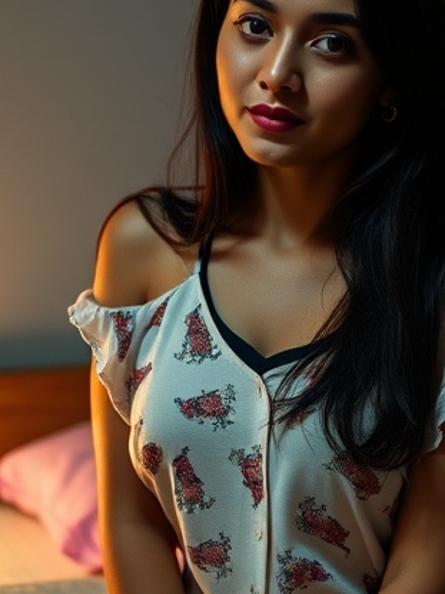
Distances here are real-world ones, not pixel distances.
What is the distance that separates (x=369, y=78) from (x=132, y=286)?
36 centimetres

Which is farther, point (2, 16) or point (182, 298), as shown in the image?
point (2, 16)

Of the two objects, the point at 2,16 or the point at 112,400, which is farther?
the point at 2,16

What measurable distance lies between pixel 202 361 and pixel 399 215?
0.25 m

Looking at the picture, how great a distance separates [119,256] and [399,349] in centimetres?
36

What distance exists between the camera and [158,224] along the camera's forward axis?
1.54m

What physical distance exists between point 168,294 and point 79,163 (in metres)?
0.93

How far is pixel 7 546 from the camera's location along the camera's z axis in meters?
2.08

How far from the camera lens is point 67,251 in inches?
92.8

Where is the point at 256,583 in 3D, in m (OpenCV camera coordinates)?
(0.03, 0.28, 1.35)

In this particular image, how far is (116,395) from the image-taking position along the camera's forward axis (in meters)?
1.47

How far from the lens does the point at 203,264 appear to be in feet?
4.85

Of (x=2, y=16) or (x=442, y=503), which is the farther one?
(x=2, y=16)

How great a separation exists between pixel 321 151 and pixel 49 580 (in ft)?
2.77

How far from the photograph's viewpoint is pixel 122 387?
1.47 m

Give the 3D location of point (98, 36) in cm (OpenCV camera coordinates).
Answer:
(-21, -44, 233)

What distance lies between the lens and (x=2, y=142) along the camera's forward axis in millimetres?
2294

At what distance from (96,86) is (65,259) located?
0.97ft

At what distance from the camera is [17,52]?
229 cm

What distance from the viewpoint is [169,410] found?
4.52ft

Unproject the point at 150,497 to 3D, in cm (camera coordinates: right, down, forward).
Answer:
(-8, 22, 150)
